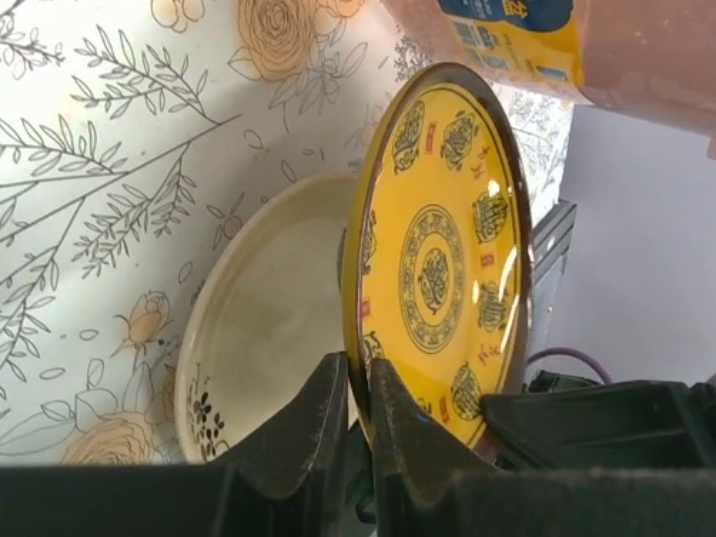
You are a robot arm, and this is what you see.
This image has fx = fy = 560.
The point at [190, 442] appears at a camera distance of 8.1 in.
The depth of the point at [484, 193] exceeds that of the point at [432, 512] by 7.5 in.
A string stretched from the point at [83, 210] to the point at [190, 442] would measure 3.6 in.
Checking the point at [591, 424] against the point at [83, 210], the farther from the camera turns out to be the point at [591, 424].
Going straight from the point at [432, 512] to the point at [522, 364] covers 8.7 in.
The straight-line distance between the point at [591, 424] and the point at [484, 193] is 4.2 in.
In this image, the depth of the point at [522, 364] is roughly 9.8 in.
